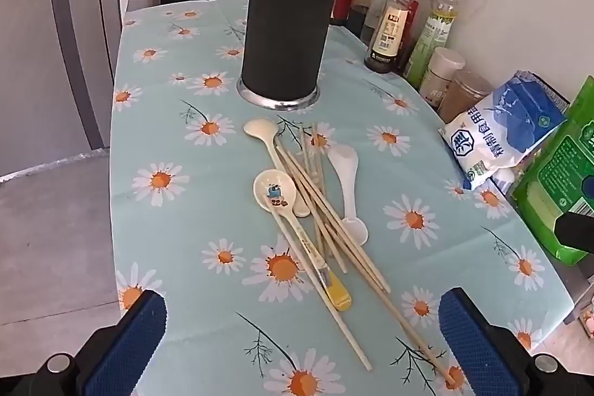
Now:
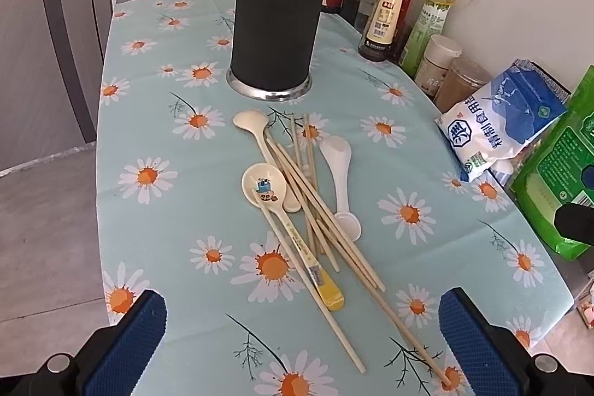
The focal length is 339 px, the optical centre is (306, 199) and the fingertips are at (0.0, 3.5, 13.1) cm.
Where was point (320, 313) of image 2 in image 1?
[328, 313]
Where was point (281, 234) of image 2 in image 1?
[290, 237]
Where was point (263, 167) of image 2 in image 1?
[274, 173]
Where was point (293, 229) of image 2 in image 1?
[303, 232]
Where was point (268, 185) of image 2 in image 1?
[278, 191]
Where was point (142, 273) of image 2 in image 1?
[155, 273]
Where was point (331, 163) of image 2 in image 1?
[339, 170]
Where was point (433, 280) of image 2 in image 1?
[436, 282]
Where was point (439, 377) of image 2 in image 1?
[443, 376]
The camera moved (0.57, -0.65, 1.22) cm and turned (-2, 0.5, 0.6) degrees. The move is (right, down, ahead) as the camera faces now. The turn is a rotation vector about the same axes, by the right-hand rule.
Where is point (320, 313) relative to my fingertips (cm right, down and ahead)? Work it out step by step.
In image 1: (328, 313)
Lens distortion: small
With the camera's turn undone = (328, 313) rotated by (2, -0.5, -0.6) degrees = (326, 300)
Shift in y = 300 - 313 = -13 px
Pixels from centre = 300 - 199 = 101 px
Depth = (focal length × move down - pixels from centre × move ahead) / shift = (339 × (-0.65) - 101 × 1.22) / (-13) = (-220.35 - 123.22) / (-13) = -343.57 / (-13) = 26.4 cm
Right of the camera ≈ 1.1 cm
Down from the camera ≈ 9.3 cm
Offset = (right, down, depth) - fingertips = (1.1, 9.3, 26.4) - (0.0, 3.5, 13.1) = (1.1, 5.8, 13.3) cm
Between the fingers? no
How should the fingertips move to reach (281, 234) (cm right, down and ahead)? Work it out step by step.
In image 1: (290, 237)
Lens distortion: small
With the camera's turn undone = (290, 237) rotated by (2, -0.5, -0.6) degrees = (287, 225)
Shift in y = 225 - 234 = -9 px, too small to triangulate
Depth by eye ≈ 29.9 cm
Right of the camera = (x - centre x) × depth / focal length = (281 - 306) × 29.9 / 339 = -2.2 cm
Down from the camera = (y - centre y) × depth / focal length = (234 - 199) × 29.9 / 339 = 3.1 cm
Offset = (right, down, depth) - fingertips = (-2.2, 3.1, 29.9) - (0.0, 3.5, 13.1) = (-2.2, -0.4, 16.8) cm
Between the fingers? no
